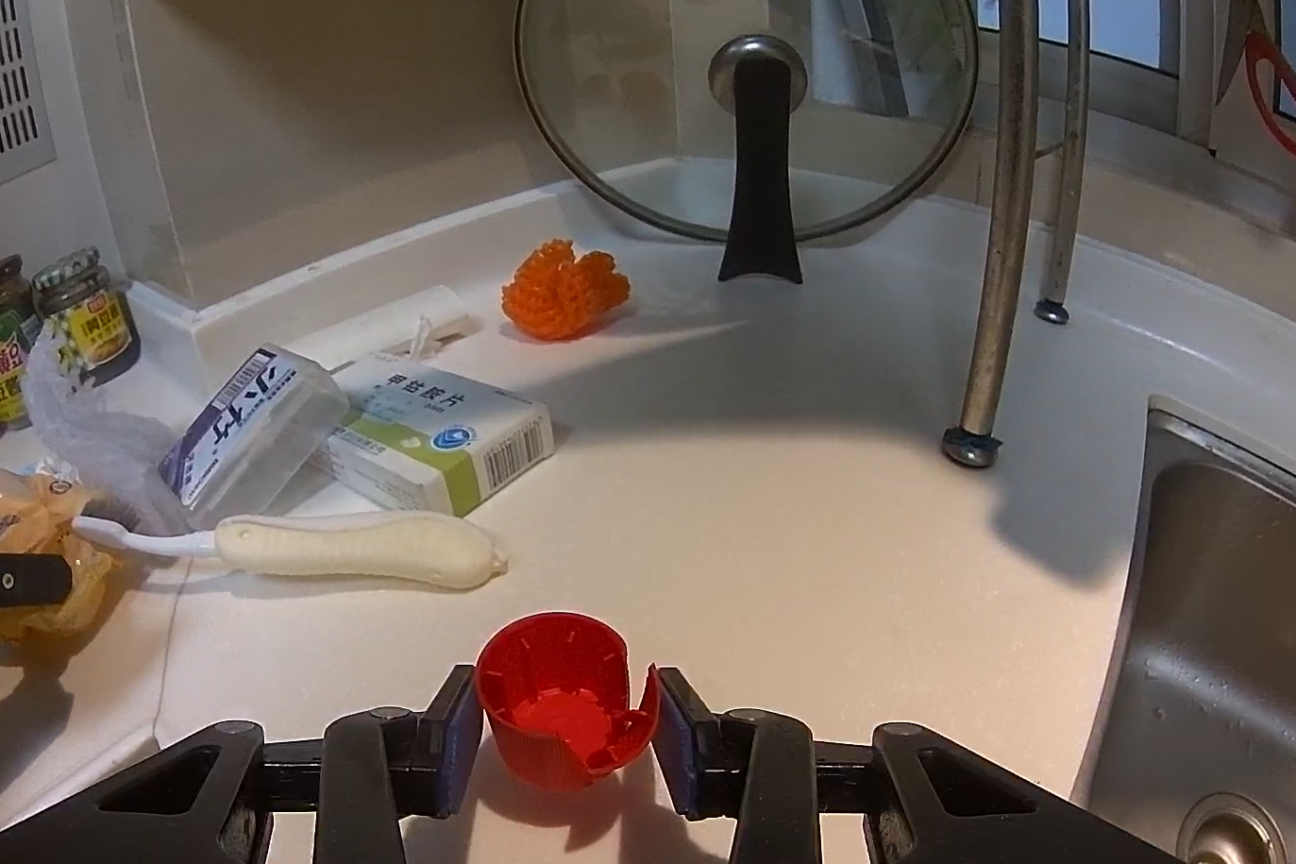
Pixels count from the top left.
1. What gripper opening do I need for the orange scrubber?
Just about 70 millimetres.
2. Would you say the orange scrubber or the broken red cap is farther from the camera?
The orange scrubber sits farther back.
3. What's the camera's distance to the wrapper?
Approximately 224 millimetres.
